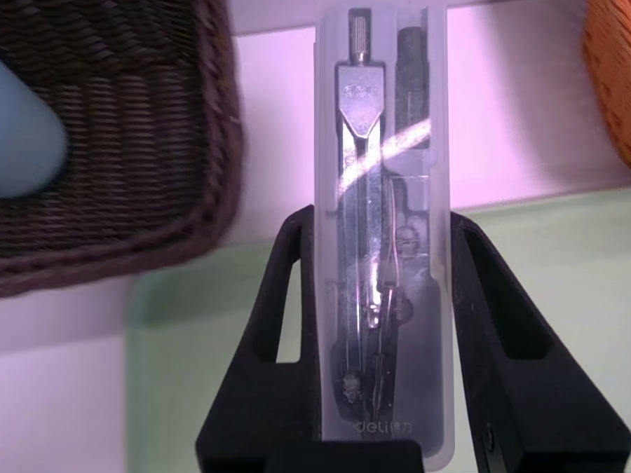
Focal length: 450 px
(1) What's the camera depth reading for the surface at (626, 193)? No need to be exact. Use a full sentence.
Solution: From the lens, the surface at (626, 193) is about 0.28 m away.
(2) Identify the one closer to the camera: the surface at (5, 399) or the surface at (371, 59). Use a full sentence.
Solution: When the surface at (5, 399) and the surface at (371, 59) are compared by distance to the camera, the closer is the surface at (371, 59).
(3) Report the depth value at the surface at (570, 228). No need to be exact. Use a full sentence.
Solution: Looking through the camera, the surface at (570, 228) is about 0.28 m away.
